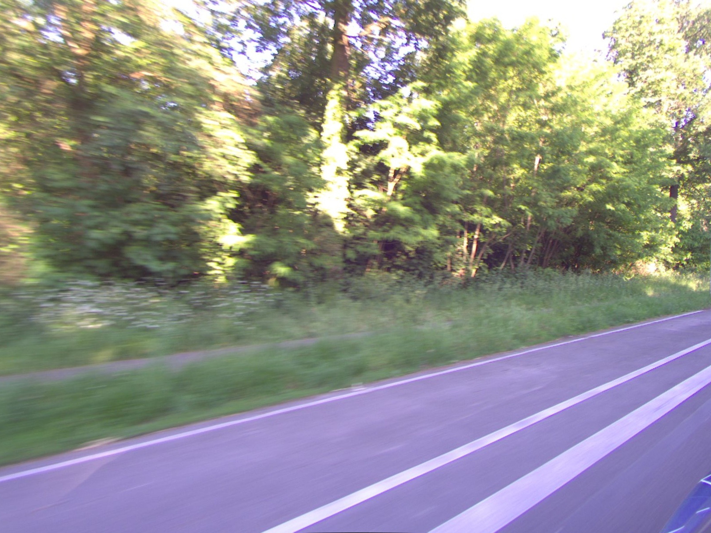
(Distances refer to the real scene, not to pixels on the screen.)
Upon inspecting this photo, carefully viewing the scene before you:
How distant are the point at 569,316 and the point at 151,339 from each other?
940cm

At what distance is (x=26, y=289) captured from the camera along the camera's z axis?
814cm

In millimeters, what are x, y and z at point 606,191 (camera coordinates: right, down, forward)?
(13146, -3800, 22906)

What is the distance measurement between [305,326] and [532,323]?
16.6 feet

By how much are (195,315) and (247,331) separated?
158cm

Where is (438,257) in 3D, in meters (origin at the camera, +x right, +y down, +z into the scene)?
(3.03, -0.33, 16.09)

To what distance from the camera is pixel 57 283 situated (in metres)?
8.14

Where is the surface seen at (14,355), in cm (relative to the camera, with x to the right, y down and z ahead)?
(-509, 129, 666)

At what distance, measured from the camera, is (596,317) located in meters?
11.3

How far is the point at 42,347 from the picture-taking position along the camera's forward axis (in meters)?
6.94

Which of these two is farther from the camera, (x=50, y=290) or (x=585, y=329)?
(x=585, y=329)

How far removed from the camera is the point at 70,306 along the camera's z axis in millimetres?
8159

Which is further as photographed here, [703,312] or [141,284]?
[703,312]

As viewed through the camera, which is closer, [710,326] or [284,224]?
[710,326]

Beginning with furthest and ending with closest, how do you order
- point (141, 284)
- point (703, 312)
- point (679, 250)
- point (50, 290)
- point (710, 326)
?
point (679, 250), point (703, 312), point (710, 326), point (141, 284), point (50, 290)

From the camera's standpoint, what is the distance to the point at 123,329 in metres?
7.94

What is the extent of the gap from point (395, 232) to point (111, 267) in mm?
8065

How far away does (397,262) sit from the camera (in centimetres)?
1692

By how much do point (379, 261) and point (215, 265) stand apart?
6.59 meters

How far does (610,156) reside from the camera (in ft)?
65.4

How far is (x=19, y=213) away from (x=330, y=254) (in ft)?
29.2

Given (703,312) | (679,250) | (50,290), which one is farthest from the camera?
(679,250)

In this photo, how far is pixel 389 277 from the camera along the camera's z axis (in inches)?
608
